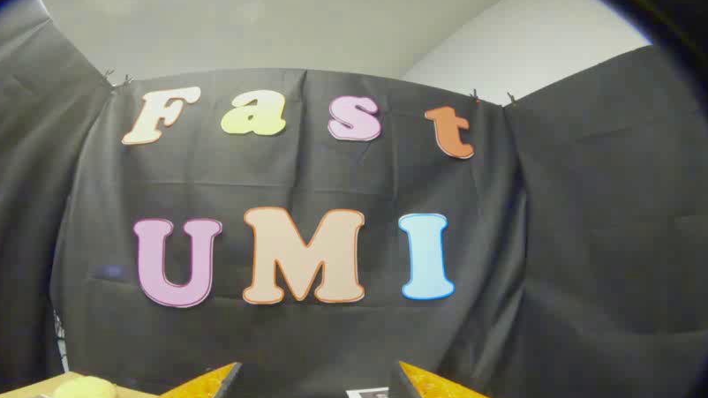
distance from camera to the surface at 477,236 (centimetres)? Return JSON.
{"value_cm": 91.1}
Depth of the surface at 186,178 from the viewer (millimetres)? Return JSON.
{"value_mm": 842}
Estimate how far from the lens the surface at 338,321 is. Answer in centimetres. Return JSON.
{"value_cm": 75.6}
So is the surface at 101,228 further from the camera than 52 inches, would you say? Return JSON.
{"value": false}
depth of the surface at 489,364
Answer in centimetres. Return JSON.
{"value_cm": 70.5}
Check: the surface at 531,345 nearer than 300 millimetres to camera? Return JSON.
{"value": false}
